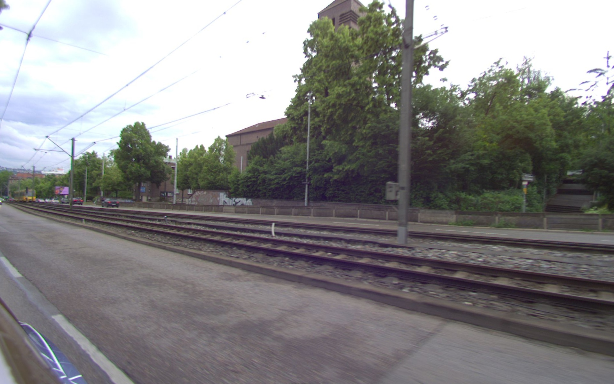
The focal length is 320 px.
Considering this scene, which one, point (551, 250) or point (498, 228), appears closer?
point (551, 250)

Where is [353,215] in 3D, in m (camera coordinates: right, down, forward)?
(3.67, 1.74, 22.96)

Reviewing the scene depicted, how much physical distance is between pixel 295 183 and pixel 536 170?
2145 centimetres

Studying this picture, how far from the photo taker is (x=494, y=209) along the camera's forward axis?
65.6ft

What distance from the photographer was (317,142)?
3100 centimetres

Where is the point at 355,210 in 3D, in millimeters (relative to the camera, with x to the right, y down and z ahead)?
(3792, 1390, 22928)

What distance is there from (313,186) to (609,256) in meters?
20.6

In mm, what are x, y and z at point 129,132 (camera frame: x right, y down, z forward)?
(-34504, -11403, 63673)

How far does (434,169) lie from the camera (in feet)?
70.0

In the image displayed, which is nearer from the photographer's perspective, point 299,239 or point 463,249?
point 463,249

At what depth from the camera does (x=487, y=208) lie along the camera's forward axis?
68.1 feet

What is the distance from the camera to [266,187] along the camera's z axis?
31.9 m

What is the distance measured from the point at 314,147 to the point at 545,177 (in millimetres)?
20558

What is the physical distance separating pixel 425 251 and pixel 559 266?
2599 millimetres

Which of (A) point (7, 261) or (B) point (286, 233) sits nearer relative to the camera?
(A) point (7, 261)

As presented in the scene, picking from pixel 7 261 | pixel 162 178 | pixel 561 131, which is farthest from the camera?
pixel 162 178

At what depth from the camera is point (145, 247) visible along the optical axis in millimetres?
9447

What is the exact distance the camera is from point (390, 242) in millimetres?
9833

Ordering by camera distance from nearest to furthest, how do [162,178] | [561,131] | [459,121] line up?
[459,121] → [561,131] → [162,178]

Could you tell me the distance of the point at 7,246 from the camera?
391 inches

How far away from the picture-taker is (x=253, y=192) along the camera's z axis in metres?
33.6

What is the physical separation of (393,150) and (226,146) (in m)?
39.0

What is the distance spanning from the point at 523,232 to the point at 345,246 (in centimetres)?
1213
